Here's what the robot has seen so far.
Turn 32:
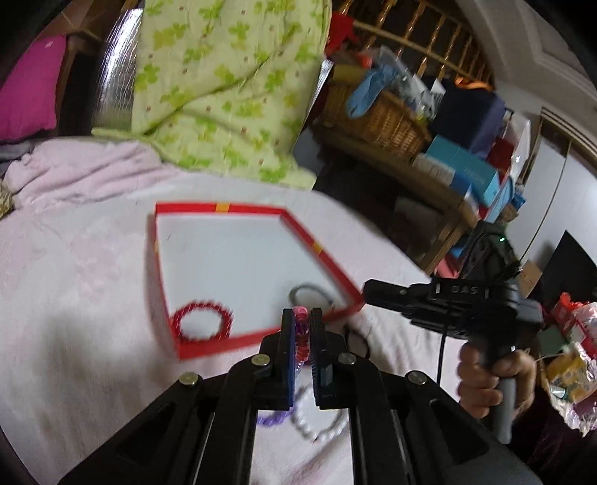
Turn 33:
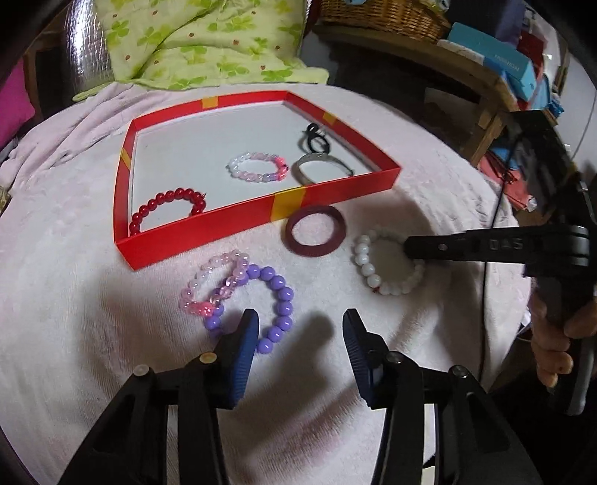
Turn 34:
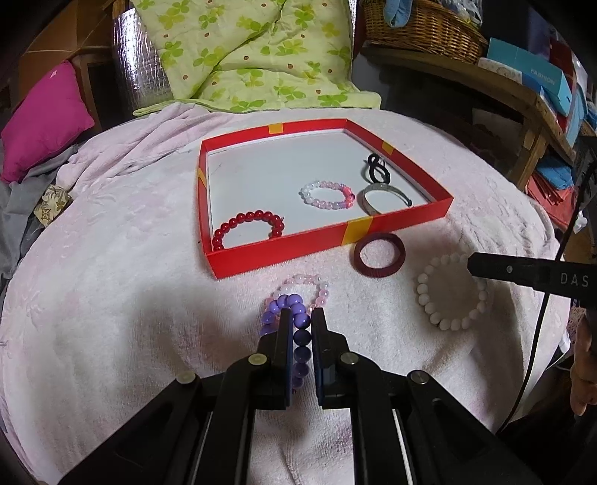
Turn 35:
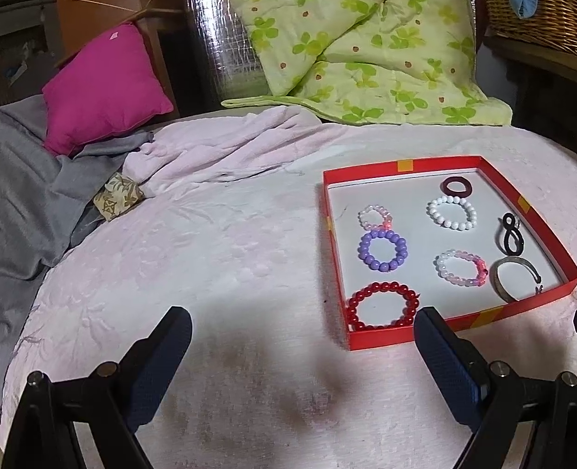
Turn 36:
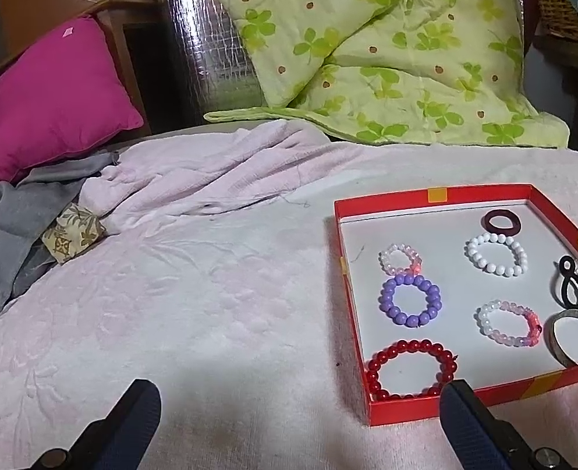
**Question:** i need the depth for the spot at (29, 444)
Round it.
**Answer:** 9 in

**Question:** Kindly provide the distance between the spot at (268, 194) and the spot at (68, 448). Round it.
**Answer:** 18 in

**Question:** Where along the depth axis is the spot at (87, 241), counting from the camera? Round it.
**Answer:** 21 in

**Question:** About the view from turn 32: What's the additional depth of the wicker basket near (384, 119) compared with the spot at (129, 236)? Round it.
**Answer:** 16 in

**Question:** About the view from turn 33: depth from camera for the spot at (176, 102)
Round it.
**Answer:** 15 in

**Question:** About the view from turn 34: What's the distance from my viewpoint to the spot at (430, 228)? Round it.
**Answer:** 9 in

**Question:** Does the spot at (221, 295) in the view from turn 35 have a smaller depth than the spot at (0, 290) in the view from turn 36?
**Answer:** Yes

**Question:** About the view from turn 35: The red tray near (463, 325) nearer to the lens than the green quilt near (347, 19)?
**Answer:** Yes

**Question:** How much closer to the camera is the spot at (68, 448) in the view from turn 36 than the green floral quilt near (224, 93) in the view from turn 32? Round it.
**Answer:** 19 in

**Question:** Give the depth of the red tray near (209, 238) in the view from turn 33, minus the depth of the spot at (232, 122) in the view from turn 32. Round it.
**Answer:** -22 in

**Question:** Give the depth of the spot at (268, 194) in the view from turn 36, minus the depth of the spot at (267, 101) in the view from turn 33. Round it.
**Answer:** 9 in

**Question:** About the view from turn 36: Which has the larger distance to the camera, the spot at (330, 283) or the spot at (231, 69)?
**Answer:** The spot at (231, 69)

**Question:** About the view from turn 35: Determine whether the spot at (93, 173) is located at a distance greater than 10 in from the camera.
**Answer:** Yes

